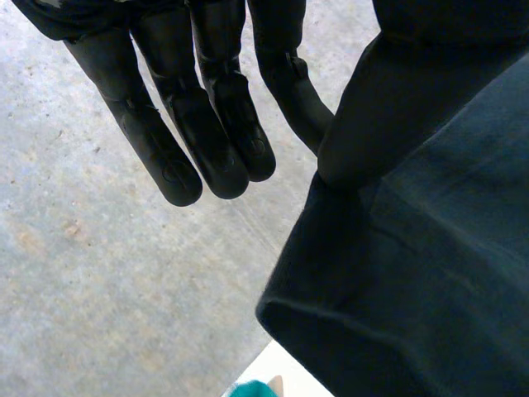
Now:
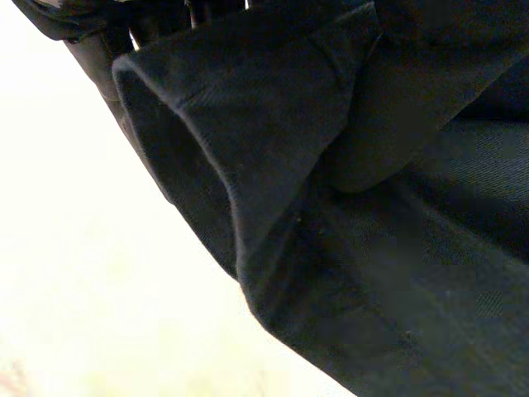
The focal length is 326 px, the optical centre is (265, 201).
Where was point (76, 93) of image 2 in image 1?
[28, 67]
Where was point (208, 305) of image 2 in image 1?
[166, 283]
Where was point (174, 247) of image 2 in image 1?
[133, 227]
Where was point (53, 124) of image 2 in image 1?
[3, 98]
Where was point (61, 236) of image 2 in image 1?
[15, 214]
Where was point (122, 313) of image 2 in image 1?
[80, 290]
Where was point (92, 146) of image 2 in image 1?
[47, 124]
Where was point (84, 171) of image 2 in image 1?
[39, 150]
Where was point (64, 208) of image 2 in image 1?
[17, 187]
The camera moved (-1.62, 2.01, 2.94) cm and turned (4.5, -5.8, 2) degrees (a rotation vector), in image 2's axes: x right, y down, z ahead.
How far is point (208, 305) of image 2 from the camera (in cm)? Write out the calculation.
Same point in image 1: (166, 283)
Lens distortion: small
With the camera's turn undone = (166, 283) rotated by (-4.5, 5.8, -2) degrees = (203, 311)
Parallax in y = 311 − 305 = 6 px, too small to triangulate
Estimated depth ≈ 54.8 cm
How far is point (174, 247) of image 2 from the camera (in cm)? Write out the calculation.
Same point in image 1: (133, 227)
Lens distortion: small
With the camera's turn undone = (133, 227) rotated by (-4.5, 5.8, -2) degrees = (170, 256)
Parallax in y = 256 − 247 = 9 px, too small to triangulate
Estimated depth ≈ 54.4 cm
